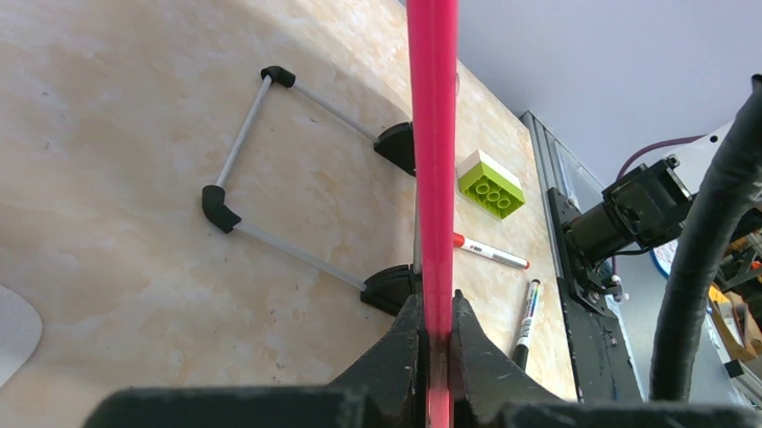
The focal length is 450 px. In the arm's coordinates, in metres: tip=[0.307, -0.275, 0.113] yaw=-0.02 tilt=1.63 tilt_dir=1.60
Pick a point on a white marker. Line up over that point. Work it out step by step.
White marker: at (465, 244)
Spot straight below the gripper: (293, 413)
Gap right in the picture: about 0.112 m
Gap up in the picture: about 0.181 m
Picture right, in the arm's axes = (cos(yaw), sin(yaw)) = (cos(-0.02), sin(-0.02)) = (1.000, -0.020)
Picture up, in the arm's axes = (-sin(yaw), cos(yaw)) = (0.020, 1.000)
Move = gap right * picture right + gap up * picture up = 0.112 * (1.000, -0.020) + 0.181 * (0.020, 1.000) = (0.116, 0.179) m
New position = tip + move = (0.307, -0.275) + (0.116, 0.179) = (0.423, -0.096) m
Distance to move = sqrt(0.116^2 + 0.179^2) = 0.213 m
Lined up to begin with (within 0.02 m)? 0.213 >= 0.02, so no
